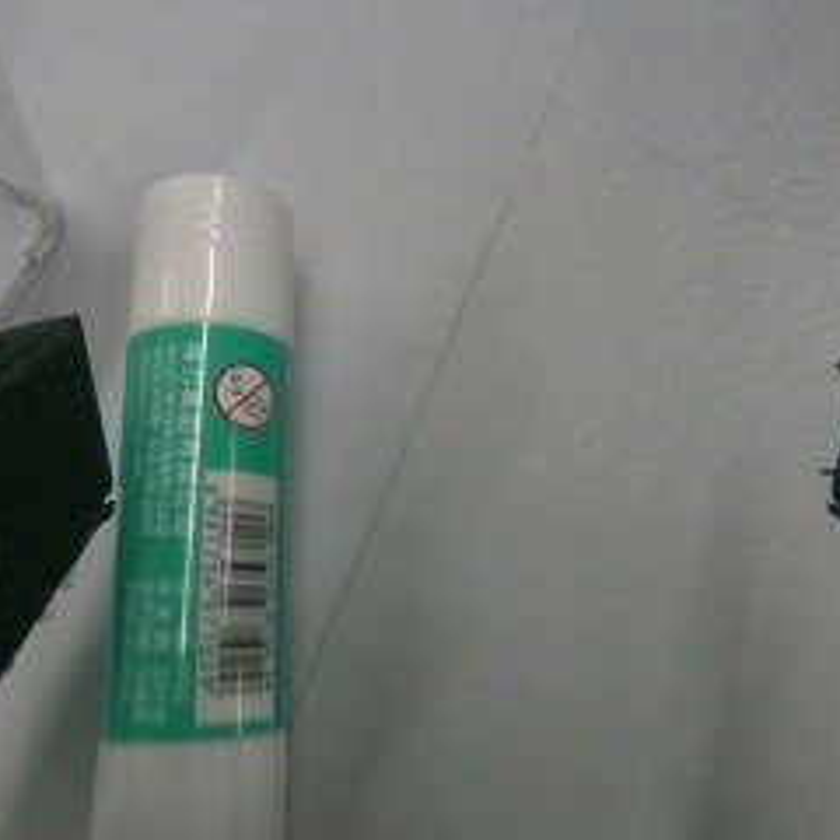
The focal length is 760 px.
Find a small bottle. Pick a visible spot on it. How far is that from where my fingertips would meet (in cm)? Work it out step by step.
Where the fingertips would meet: at (453, 387), depth ≈ 10.8 cm
Small bottle: at (190, 775), depth ≈ 9.3 cm
Forward = object depth - fingertip depth = 9.3 - 10.8 = -1.5 cm
Right of the fingertips ≈ -3.3 cm
Down from the fingertips ≈ 4.9 cm
Straight-line distance = sqrt(forward^2 + right^2 + down^2) = sqrt((-1.5)^2 + (-3.3)^2 + 4.9^2) = 6.1 cm
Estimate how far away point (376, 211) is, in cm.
15.1
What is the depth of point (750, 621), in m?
0.140
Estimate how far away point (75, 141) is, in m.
0.143
